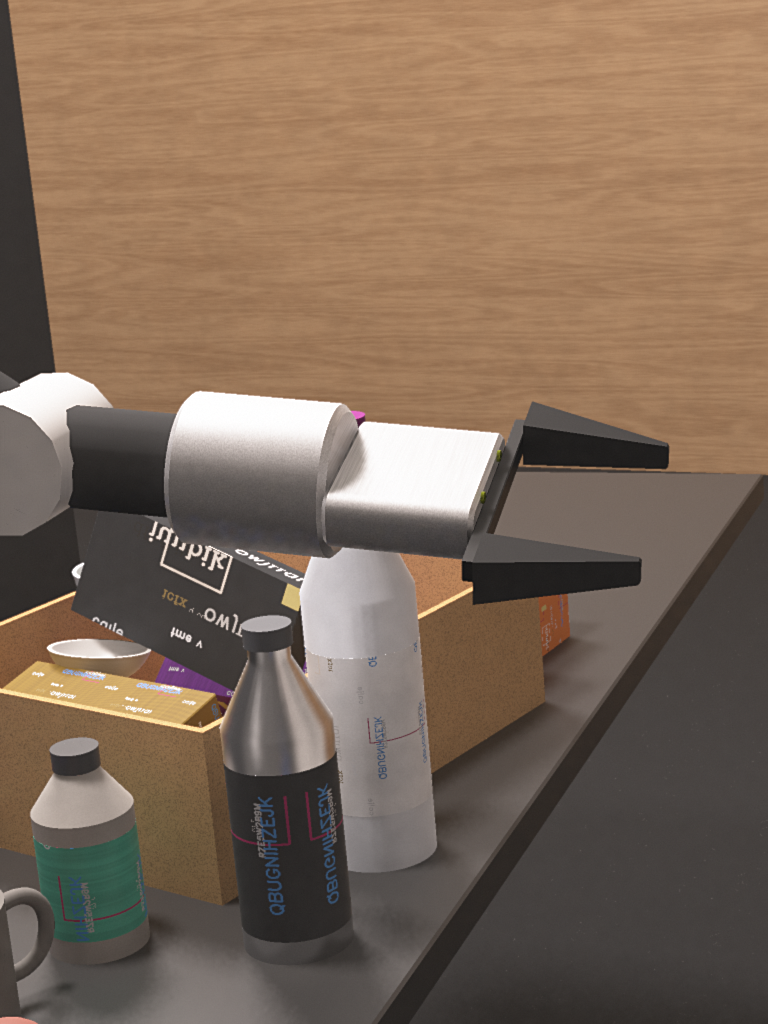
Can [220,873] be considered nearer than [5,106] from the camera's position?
Yes

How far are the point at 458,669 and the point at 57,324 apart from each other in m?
4.272

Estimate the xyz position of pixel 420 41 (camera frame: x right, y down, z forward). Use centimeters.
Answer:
(8.8, -113.8, 494.8)

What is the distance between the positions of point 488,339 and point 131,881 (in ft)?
12.797

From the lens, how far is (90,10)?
5324 millimetres

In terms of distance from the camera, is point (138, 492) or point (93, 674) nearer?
point (138, 492)

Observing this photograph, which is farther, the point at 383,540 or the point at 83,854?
the point at 83,854

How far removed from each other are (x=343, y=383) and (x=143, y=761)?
399.8 centimetres

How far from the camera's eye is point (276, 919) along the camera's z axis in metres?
1.230

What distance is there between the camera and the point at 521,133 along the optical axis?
489.9cm

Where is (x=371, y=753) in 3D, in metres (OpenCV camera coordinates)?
(-0.008, 0.157, 1.330)

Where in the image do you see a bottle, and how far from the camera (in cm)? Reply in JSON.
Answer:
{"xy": [372, 701], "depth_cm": 132.1}

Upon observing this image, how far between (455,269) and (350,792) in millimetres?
3818

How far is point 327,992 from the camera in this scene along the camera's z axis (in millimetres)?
1201

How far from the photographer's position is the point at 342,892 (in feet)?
4.084

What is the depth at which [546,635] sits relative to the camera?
1.737 m

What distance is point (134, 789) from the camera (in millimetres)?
1344

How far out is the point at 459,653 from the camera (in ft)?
5.002
